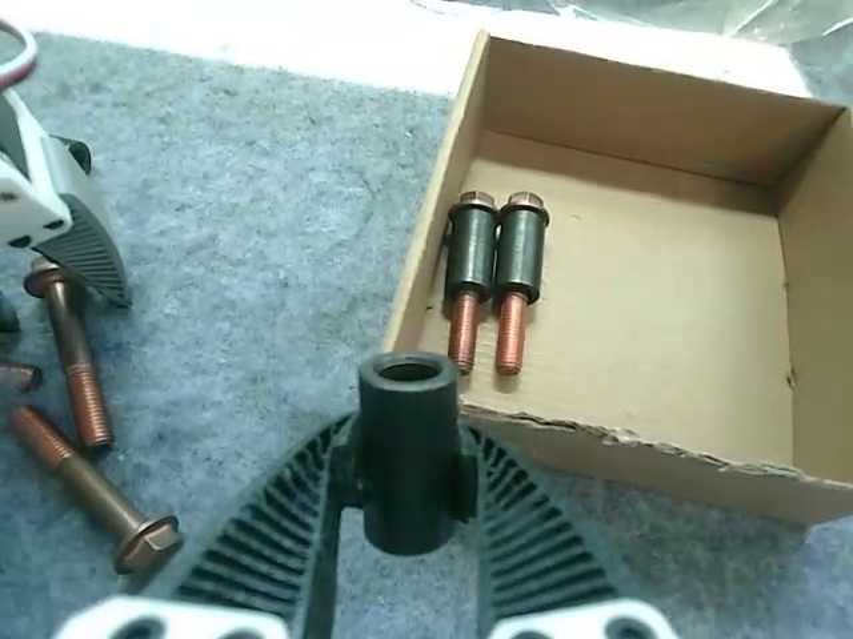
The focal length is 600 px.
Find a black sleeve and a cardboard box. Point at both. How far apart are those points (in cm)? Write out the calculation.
Black sleeve: at (409, 401), depth ~ 10.2 cm
Cardboard box: at (640, 459), depth ~ 17.6 cm
Offset across the image ~ 6.9 cm
Depth offset = 17.6 - 10.2 = 7.4 cm
Distance = sqrt(offset across the image**2 + depth offset**2) = sqrt(6.9**2 + 7.4**2) = 10.1 cm
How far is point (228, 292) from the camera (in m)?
0.231
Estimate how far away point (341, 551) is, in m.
0.190
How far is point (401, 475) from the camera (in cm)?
10.7
